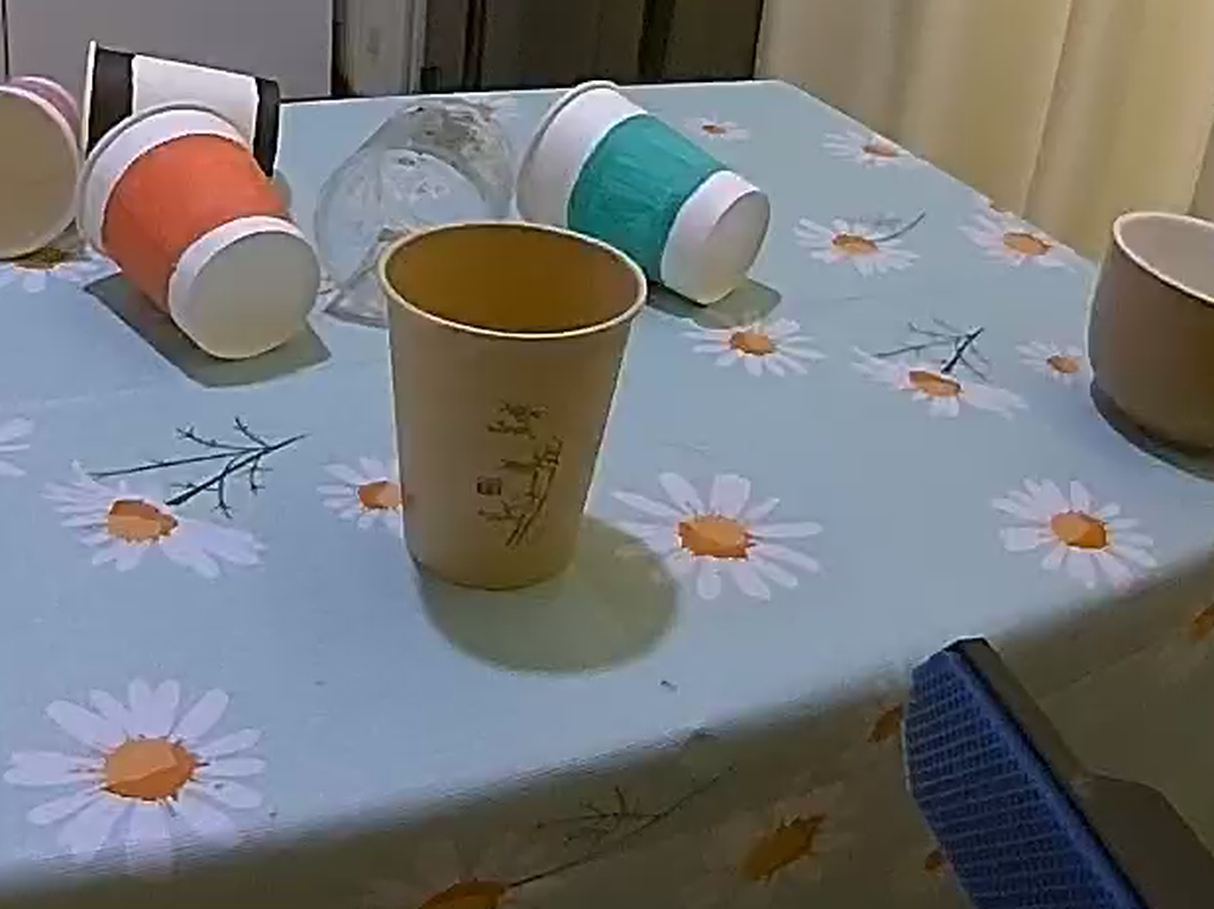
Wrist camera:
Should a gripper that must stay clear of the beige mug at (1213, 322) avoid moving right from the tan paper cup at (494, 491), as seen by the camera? yes
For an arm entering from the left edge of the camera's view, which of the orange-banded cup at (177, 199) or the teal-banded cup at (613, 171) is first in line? the orange-banded cup
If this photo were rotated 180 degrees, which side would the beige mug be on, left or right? left
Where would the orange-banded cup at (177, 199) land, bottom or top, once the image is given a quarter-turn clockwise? top
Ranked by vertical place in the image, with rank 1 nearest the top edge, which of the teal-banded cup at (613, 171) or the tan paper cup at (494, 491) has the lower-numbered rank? the teal-banded cup
